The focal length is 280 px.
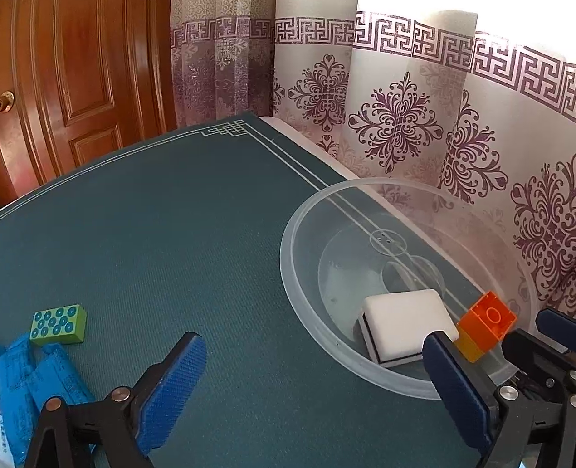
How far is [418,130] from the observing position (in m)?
0.336

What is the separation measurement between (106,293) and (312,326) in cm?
18.5

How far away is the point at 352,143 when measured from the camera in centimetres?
34.4

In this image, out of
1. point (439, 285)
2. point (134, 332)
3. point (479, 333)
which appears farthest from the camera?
point (439, 285)

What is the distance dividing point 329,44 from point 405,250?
37.5 centimetres

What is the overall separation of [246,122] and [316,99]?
13.4 cm

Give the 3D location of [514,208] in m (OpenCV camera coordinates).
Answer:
(0.223, -0.030, 0.210)

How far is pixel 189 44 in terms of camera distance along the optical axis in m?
0.427

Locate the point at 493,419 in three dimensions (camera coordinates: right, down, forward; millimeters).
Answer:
(55, 50, 47)

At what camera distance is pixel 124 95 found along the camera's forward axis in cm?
73.3

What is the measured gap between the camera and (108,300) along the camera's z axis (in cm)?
20.3

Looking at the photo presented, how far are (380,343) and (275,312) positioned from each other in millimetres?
82

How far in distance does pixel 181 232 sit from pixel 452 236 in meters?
0.284

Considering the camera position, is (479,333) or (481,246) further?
(481,246)

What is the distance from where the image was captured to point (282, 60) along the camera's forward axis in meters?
0.424

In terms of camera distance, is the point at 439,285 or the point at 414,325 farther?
the point at 439,285

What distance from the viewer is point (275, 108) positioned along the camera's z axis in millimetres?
507

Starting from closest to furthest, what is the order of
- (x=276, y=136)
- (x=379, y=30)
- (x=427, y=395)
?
(x=427, y=395), (x=379, y=30), (x=276, y=136)

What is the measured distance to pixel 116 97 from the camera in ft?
2.375

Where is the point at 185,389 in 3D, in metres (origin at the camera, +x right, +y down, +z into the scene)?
(-0.041, 0.058, 0.089)

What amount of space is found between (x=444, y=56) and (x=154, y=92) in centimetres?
87.7

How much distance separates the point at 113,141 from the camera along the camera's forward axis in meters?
0.797

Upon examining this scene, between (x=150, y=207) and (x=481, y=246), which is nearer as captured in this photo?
(x=481, y=246)
